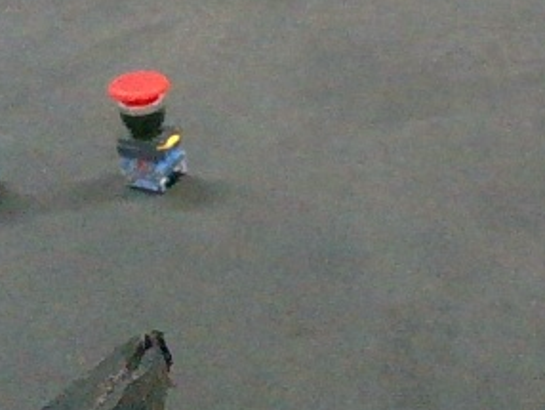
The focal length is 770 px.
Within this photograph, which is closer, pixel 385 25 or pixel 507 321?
pixel 507 321

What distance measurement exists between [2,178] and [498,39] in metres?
0.498

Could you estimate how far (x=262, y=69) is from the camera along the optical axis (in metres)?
0.749

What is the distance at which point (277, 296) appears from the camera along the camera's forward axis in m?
0.451

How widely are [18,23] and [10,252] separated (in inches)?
18.20

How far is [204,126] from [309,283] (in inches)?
9.13

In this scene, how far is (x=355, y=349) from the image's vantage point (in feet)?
1.338

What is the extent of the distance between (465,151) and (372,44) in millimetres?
244

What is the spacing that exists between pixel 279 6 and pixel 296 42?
0.386 feet

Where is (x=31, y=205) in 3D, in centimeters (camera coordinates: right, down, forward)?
(-16.2, 0.0, 55.8)

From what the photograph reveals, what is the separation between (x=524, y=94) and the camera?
0.668m

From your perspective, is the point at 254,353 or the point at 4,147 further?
the point at 4,147

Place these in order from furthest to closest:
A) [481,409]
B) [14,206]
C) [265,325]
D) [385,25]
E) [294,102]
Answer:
1. [385,25]
2. [294,102]
3. [14,206]
4. [265,325]
5. [481,409]

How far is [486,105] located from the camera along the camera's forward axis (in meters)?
0.653

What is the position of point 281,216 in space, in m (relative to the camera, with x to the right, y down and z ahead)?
(0.007, 0.008, 0.523)

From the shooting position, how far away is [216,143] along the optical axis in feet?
2.026

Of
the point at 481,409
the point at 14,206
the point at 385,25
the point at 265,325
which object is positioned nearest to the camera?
the point at 481,409

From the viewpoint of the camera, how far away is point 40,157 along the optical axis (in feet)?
2.017

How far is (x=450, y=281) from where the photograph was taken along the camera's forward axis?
0.449 metres

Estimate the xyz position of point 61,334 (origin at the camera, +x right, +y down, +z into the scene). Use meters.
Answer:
(-0.112, 0.070, 0.442)

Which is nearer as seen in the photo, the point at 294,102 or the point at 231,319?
the point at 231,319

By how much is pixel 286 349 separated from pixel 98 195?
0.697ft

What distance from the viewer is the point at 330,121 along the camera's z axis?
643mm
